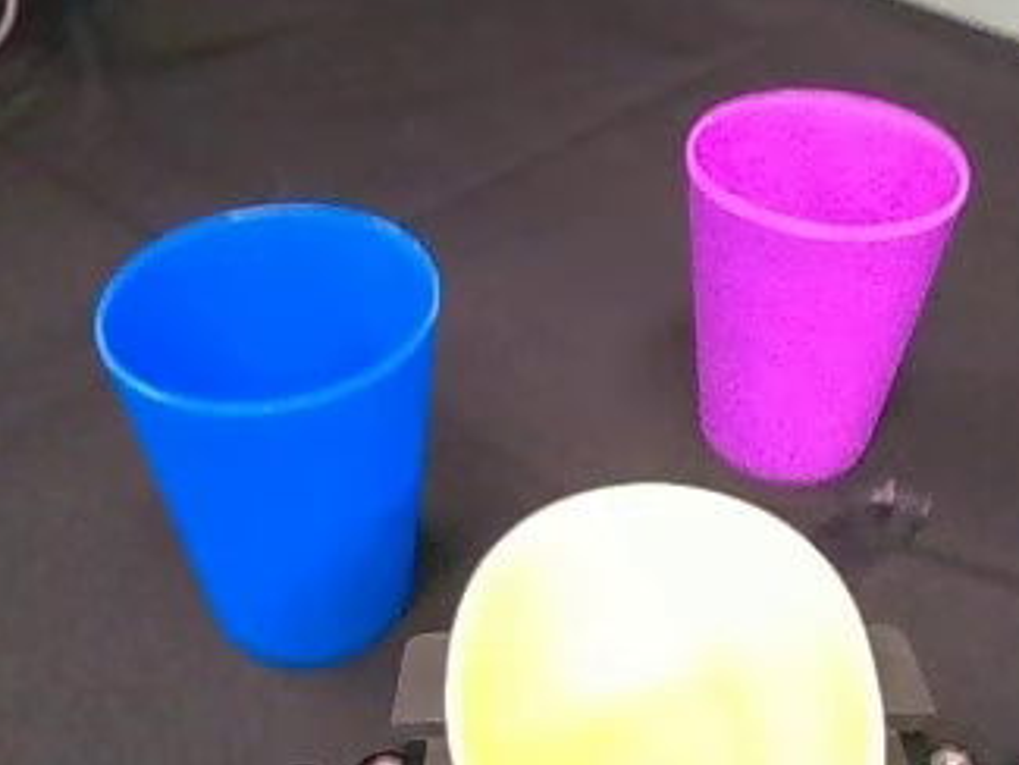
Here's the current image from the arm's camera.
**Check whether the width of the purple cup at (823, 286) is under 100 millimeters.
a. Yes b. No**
a. Yes

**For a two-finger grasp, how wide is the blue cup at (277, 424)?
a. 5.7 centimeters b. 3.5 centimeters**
a. 5.7 centimeters

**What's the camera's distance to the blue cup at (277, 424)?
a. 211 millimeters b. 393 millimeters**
a. 211 millimeters

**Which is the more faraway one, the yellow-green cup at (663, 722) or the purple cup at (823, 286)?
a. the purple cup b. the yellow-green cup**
a. the purple cup

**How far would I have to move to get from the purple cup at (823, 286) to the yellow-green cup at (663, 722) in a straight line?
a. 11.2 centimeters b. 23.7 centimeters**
a. 11.2 centimeters

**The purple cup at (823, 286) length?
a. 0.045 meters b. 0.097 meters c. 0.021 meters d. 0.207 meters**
b. 0.097 meters

